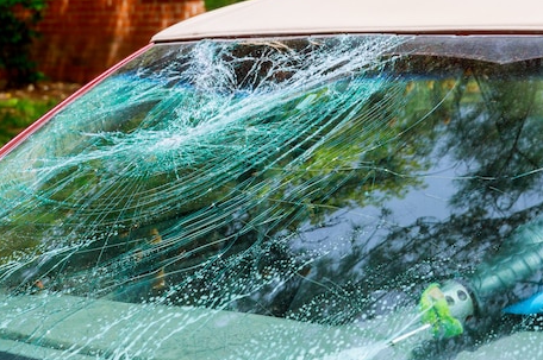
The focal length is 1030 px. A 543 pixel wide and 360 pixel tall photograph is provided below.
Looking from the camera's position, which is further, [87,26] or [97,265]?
[87,26]

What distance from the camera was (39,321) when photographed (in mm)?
1999

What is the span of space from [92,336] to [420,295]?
0.61 metres

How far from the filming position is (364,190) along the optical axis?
6.77 feet

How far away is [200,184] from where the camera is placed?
225 cm

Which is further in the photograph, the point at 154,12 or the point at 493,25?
the point at 154,12

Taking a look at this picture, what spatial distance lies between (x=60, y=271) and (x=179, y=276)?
10.9 inches

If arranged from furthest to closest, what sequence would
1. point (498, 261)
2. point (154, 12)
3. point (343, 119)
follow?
point (154, 12), point (343, 119), point (498, 261)

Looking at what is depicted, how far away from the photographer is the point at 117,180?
7.68 ft

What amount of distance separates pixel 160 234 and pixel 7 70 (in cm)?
1085

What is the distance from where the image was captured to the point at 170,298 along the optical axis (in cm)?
198

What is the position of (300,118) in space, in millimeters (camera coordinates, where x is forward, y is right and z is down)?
(2273, 64, -136)

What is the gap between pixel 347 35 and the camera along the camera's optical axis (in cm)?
227

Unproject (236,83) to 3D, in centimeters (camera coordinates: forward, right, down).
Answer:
(243, -8, -23)

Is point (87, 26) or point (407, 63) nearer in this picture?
point (407, 63)

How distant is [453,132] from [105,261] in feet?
2.48

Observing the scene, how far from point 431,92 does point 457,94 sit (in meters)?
0.06

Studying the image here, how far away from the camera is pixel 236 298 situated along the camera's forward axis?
6.37 feet

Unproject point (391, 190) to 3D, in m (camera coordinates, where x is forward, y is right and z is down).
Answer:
(2.04, 0.24, 0.02)

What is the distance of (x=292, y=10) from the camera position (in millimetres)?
2448

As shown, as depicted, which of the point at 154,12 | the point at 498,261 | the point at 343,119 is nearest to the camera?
the point at 498,261

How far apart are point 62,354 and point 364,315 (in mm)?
553

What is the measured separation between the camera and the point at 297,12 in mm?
2413
